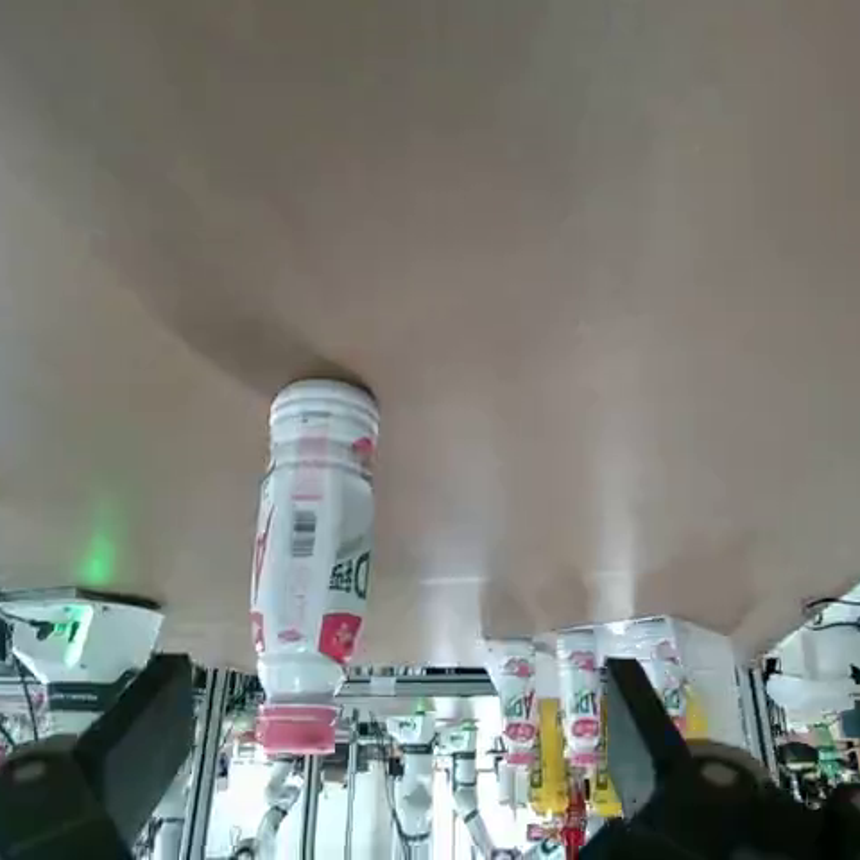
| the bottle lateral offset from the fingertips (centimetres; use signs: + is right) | -6 |
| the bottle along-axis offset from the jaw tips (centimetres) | 20 |
